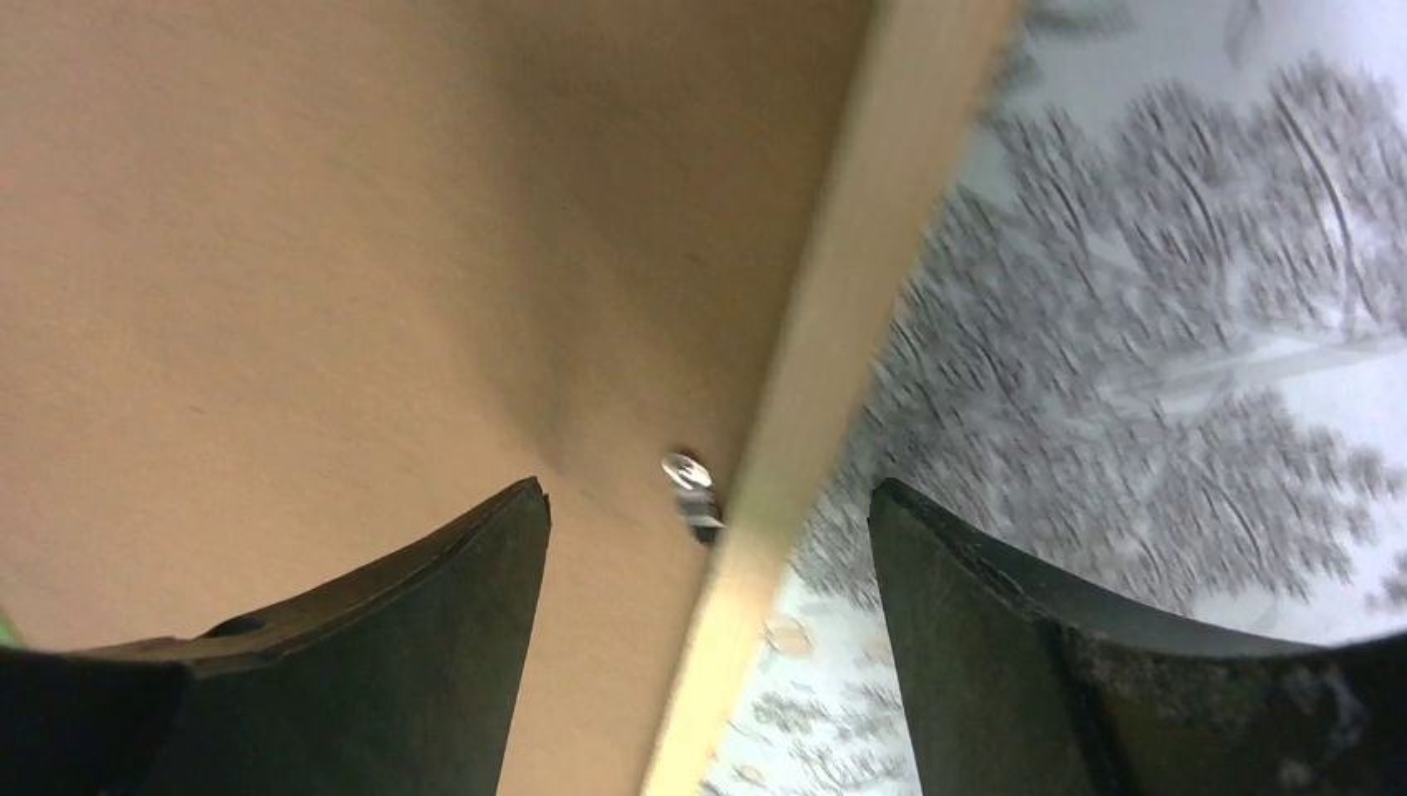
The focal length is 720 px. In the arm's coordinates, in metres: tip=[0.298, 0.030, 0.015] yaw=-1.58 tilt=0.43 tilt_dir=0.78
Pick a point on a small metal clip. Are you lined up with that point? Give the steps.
Small metal clip: pixel (686, 473)
Spot straight below the gripper: (715, 476)
Gap right in the picture ≈ -0.007 m
Gap up in the picture ≈ -0.001 m
Picture right, in the arm's axes = (cos(yaw), sin(yaw)) = (cos(-1.58), sin(-1.58)) = (-0.009, -1.000)
Picture up, in the arm's axes = (-sin(yaw), cos(yaw)) = (1.000, -0.009)
Move = gap right × picture right + gap up × picture up = -0.007 × (-0.009, -1.000) + (-0.001) × (1.000, -0.009) = (-0.001, 0.007) m
New position = tip + move = (0.298, 0.030) + (-0.001, 0.007) = (0.297, 0.037) m
Distance to move = √((-0.001)² + 0.007²) = 0.007 m
Lined up (within 0.02 m)? 0.007 < 0.02, so yes
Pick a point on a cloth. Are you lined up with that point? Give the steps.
Cloth: pixel (1162, 299)
Spot straight below the gripper: (715, 476)
Gap right in the picture ≈ 0.073 m
Gap up in the picture ≈ 0.049 m
Picture right, in the arm's axes = (cos(yaw), sin(yaw)) = (cos(-1.58), sin(-1.58)) = (-0.009, -1.000)
Picture up, in the arm's axes = (-sin(yaw), cos(yaw)) = (1.000, -0.009)
Move = gap right × picture right + gap up × picture up = 0.073 × (-0.009, -1.000) + 0.049 × (1.000, -0.009) = (0.048, -0.073) m
New position = tip + move = (0.298, 0.030) + (0.048, -0.073) = (0.346, -0.043) m
Distance to move = √(0.048² + (-0.073)²) = 0.087 m
Lined up (within 0.02 m)? 0.087 ≥ 0.02, so no
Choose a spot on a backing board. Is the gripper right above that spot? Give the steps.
Backing board: pixel (299, 249)
Spot straight below the gripper: (715, 476)
Gap right in the picture ≈ -0.092 m
Gap up in the picture ≈ 0.041 m
Picture right, in the arm's axes = (cos(yaw), sin(yaw)) = (cos(-1.58), sin(-1.58)) = (-0.009, -1.000)
Picture up, in the arm's axes = (-sin(yaw), cos(yaw)) = (1.000, -0.009)
Move = gap right × picture right + gap up × picture up = -0.092 × (-0.009, -1.000) + 0.041 × (1.000, -0.009) = (0.042, 0.092) m
New position = tip + move = (0.298, 0.030) + (0.042, 0.092) = (0.340, 0.122) m
Distance to move = √(0.042² + 0.092²) = 0.101 m
Lined up (within 0.02 m)? 0.101 ≥ 0.02, so no
